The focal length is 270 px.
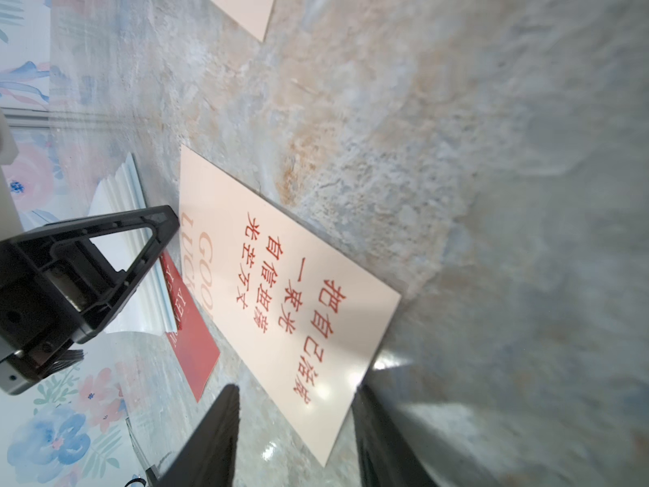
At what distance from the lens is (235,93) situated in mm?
111

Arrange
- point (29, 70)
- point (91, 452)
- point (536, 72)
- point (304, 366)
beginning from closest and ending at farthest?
point (536, 72) < point (304, 366) < point (29, 70) < point (91, 452)

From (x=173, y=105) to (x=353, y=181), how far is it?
12.8 cm

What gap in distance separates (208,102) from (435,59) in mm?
103

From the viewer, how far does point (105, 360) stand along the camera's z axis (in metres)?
0.649

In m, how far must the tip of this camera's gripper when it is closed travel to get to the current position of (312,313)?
0.028

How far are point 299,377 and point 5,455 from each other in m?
0.846

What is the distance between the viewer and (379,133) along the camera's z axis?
0.247 feet

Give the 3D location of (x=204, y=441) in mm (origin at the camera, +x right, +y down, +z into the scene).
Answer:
(-30, 46, 66)

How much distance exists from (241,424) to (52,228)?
158 mm

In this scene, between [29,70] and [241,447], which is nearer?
[241,447]

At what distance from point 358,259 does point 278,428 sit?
0.110 metres

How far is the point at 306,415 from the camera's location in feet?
0.406

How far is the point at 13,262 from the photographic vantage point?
5.09 inches

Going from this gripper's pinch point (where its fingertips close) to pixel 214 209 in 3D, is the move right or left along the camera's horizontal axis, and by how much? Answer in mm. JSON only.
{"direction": "left", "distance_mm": 52}

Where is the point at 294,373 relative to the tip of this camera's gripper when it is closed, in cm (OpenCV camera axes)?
(-0.7, 0.5, 2.9)

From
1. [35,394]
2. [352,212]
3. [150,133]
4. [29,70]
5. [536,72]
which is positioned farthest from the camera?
[35,394]

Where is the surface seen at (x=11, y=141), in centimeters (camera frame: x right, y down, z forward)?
(-19.0, -5.8, 14.9)

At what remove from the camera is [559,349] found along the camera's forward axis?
0.198ft

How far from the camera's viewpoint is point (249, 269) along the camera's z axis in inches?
5.14

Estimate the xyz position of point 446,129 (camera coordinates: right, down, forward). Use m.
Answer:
(0.027, -0.024, 0.065)

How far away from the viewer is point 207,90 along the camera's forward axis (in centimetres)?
12.3

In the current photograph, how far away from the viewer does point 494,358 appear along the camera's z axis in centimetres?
6.9

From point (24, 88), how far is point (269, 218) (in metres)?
0.736

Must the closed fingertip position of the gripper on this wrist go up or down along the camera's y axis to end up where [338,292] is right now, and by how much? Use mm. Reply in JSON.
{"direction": "up", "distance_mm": 35}

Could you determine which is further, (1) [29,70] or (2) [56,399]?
(2) [56,399]
